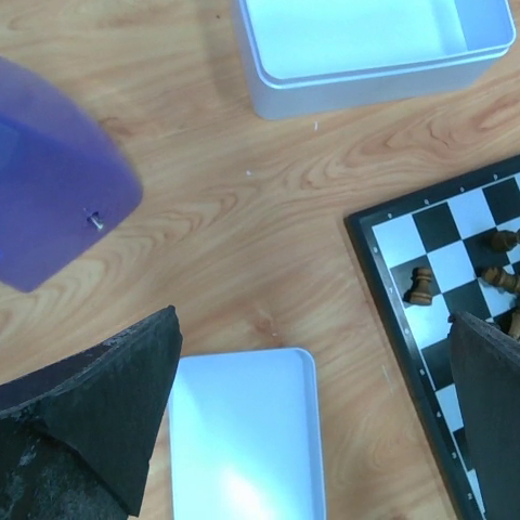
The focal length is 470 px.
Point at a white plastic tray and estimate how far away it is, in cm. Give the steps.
Location: (244, 405)
Endpoints: (169, 441), (319, 433)
Size in pixels = √((319 - 169)² + (441 - 433)²) = 150 px
Physical size ≈ 10.3 cm
Distance = focal length × physical size / size in pixels = 470 × 10.3 / 150 = 32.3 cm
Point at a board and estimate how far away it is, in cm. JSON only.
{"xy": [426, 230], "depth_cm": 35.2}
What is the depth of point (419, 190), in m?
0.372
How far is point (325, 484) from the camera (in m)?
0.335
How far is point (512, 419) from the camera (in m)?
0.102
